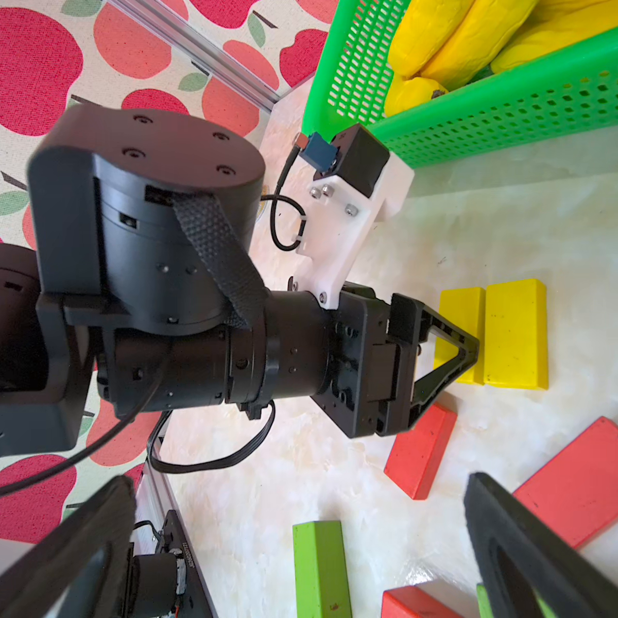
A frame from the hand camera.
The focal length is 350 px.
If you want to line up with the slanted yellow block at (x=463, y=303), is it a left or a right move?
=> right
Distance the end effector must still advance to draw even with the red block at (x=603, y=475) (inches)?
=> 1.9
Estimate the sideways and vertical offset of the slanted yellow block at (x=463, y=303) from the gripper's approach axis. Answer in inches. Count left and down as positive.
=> (-4.4, 0.8)
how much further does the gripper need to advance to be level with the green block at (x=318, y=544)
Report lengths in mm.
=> 98
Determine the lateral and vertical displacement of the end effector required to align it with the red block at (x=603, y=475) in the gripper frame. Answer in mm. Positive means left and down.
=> (-143, 53)
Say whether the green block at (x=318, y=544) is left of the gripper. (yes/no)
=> No
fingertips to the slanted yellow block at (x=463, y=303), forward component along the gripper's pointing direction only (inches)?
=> 5.8
